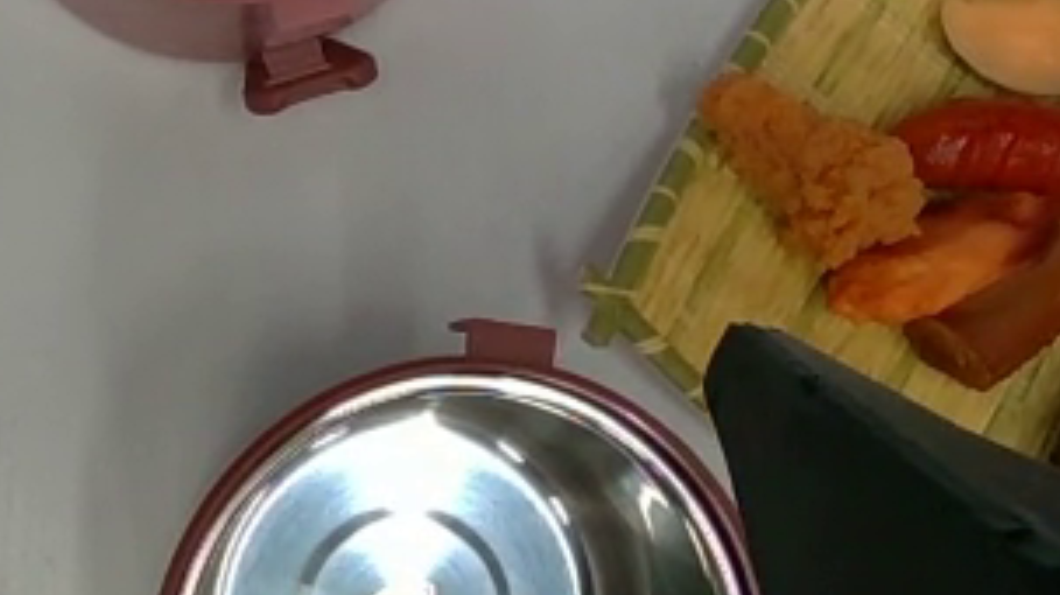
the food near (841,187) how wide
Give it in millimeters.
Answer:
I'd estimate 38 mm.
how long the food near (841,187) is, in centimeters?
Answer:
around 6.0 cm
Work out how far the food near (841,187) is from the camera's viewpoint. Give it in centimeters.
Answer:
Around 38.6 cm.
